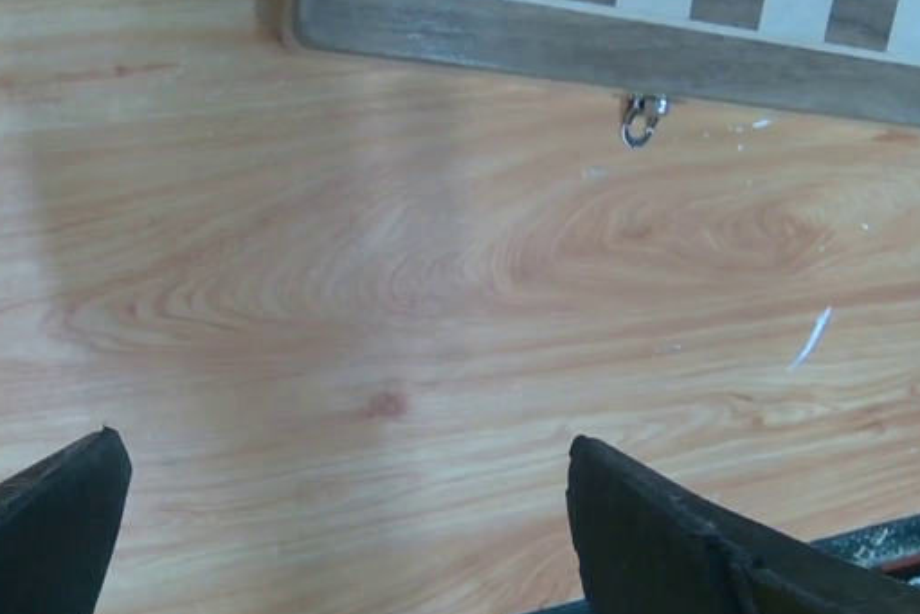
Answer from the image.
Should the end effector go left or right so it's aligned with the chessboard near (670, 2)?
right
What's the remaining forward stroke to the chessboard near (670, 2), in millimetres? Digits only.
194
